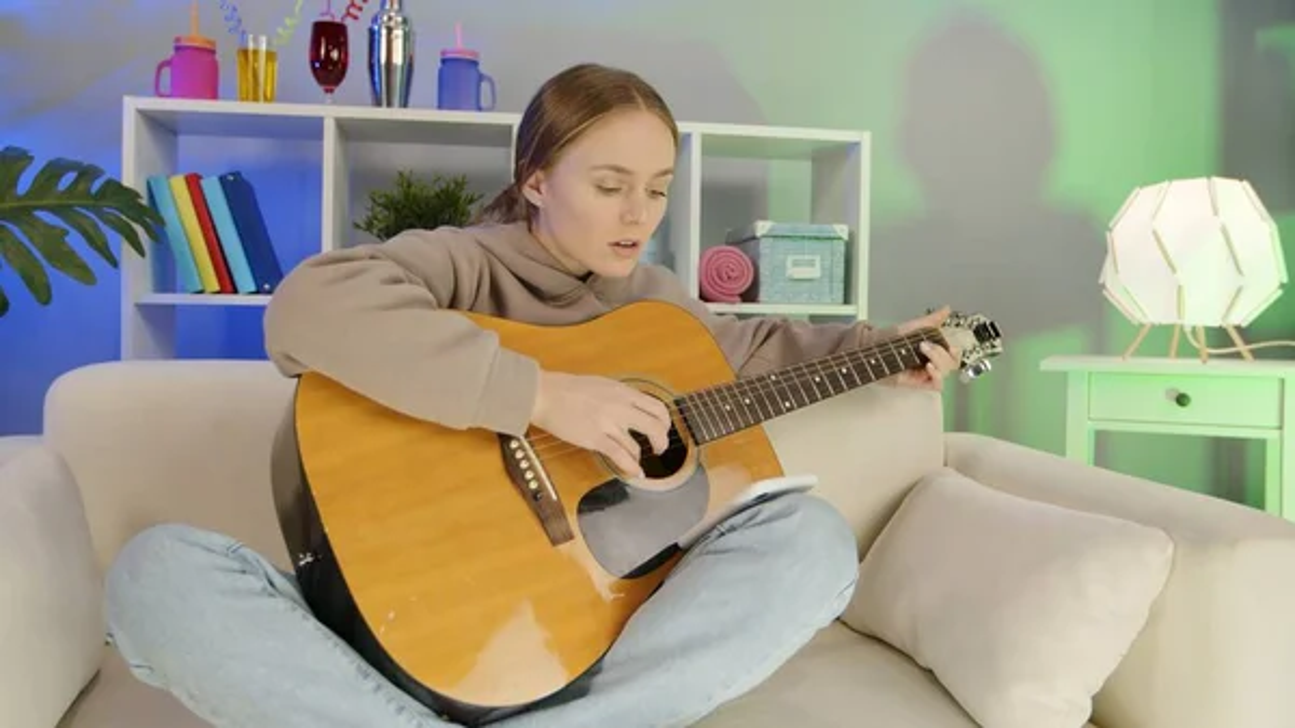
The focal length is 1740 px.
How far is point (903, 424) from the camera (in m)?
2.939
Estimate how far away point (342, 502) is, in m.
2.269
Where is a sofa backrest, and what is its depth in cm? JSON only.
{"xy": [247, 400], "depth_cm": 279.4}
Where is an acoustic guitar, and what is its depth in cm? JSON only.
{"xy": [547, 504], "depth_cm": 233.9}
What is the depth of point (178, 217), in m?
3.494
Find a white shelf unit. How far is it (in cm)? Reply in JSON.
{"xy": [465, 130], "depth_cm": 368.1}
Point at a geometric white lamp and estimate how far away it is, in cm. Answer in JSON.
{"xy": [1194, 260], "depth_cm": 345.3}
